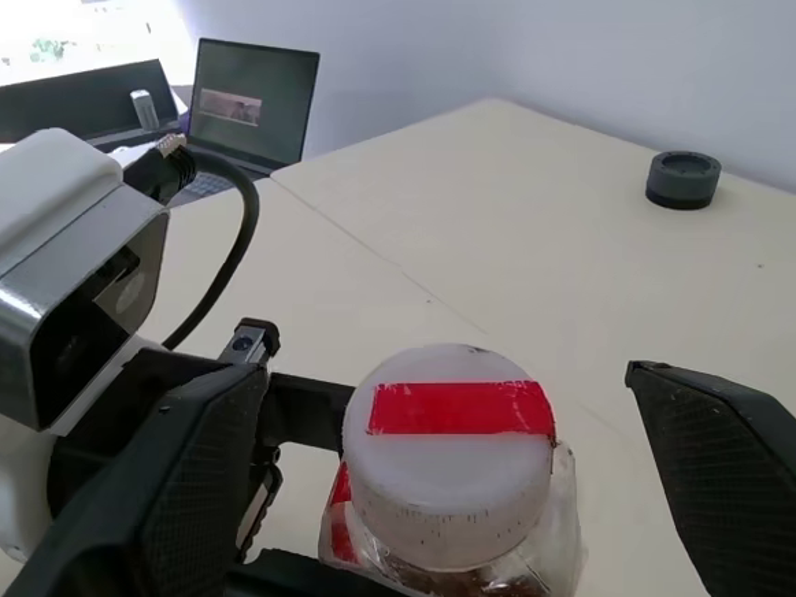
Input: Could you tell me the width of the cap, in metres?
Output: 0.04 m
